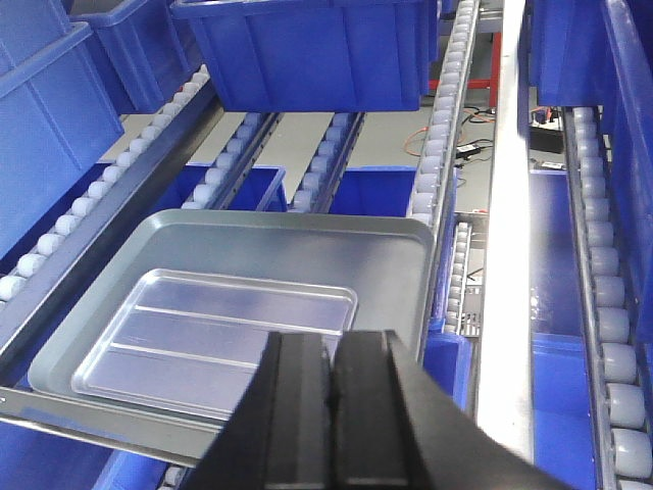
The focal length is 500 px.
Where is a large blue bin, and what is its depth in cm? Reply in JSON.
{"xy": [278, 55], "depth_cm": 68.7}
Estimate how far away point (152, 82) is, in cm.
84.0
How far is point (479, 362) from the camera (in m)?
0.39
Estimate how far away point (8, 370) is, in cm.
48.4
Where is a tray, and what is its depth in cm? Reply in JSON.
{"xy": [182, 327], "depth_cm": 47.8}
